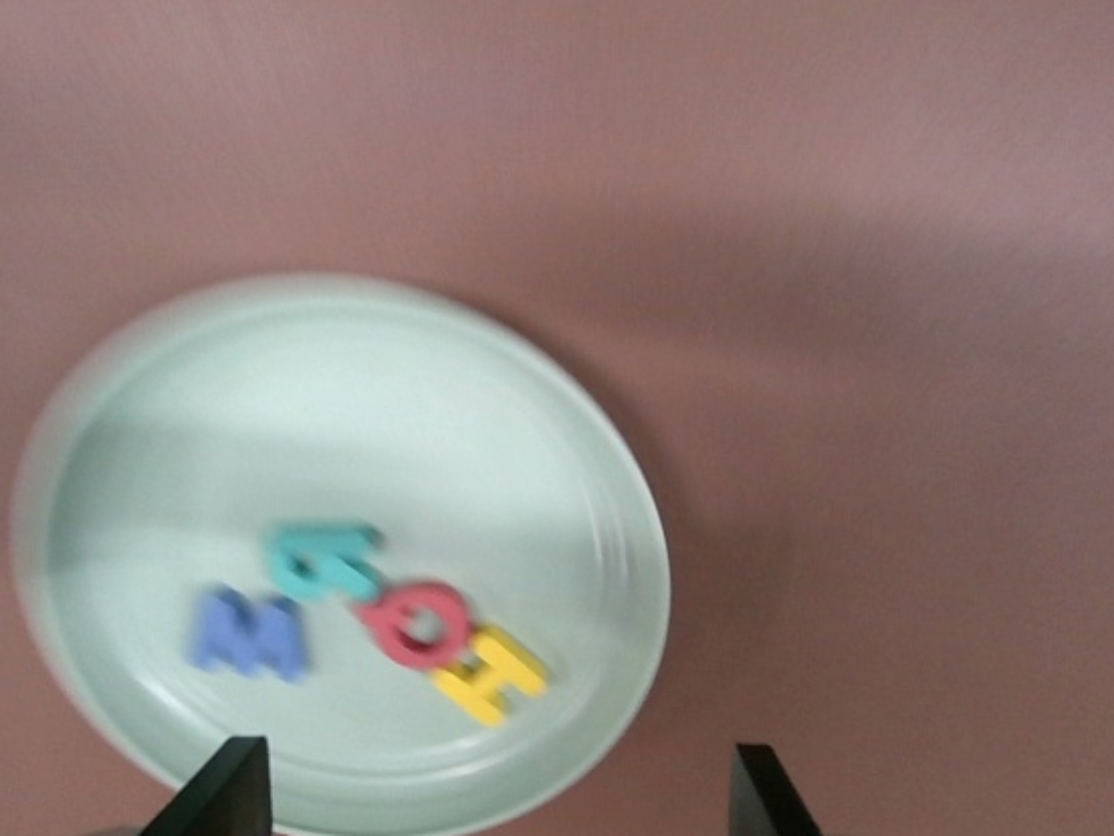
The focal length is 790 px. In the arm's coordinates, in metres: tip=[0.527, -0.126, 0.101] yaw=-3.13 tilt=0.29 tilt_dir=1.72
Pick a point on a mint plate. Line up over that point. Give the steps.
Mint plate: pixel (164, 431)
Where the gripper would land: (507, 554)
Offset right in the picture ≈ -0.105 m
Offset up in the picture ≈ 0.047 m
Picture right, in the arm's axes = (cos(yaw), sin(yaw)) = (cos(-3.13), sin(-3.13)) = (-1.000, -0.012)
Picture up, in the arm's axes = (-sin(yaw), cos(yaw)) = (0.012, -1.000)
Move = offset right × picture right + offset up × picture up = -0.105 × (-1.000, -0.012) + 0.047 × (0.012, -1.000) = (0.106, -0.046) m
Goal = tip + move = (0.527, -0.126) + (0.106, -0.046) = (0.633, -0.172) m
Distance to move = √(0.106² + (-0.046)²) = 0.116 m
Already lined up (within 0.02 m)? 0.116 ≥ 0.02, so no
